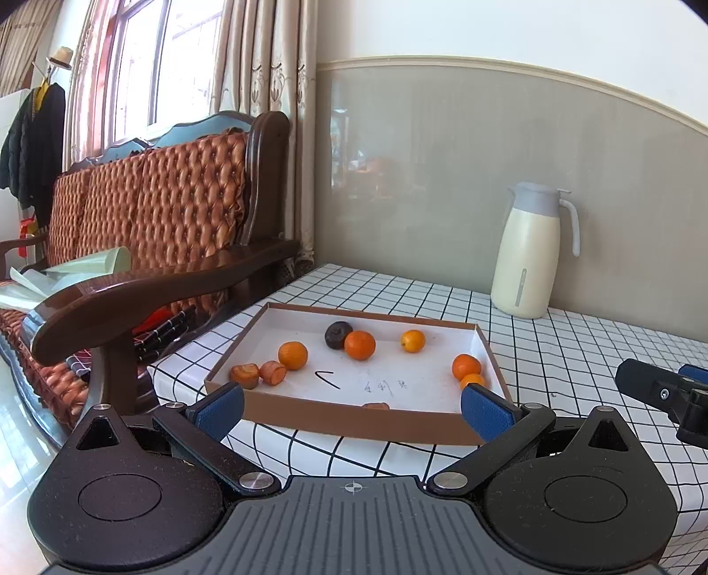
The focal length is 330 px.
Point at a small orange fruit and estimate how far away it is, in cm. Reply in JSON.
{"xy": [359, 344], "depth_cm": 44.6}
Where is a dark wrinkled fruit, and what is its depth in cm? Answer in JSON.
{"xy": [337, 332], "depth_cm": 47.5}
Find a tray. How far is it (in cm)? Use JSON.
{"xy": [328, 404], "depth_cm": 30.9}
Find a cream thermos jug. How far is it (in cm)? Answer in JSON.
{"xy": [527, 260], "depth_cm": 58.0}
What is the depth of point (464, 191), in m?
0.71
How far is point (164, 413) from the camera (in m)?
0.08
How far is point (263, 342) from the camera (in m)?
0.48
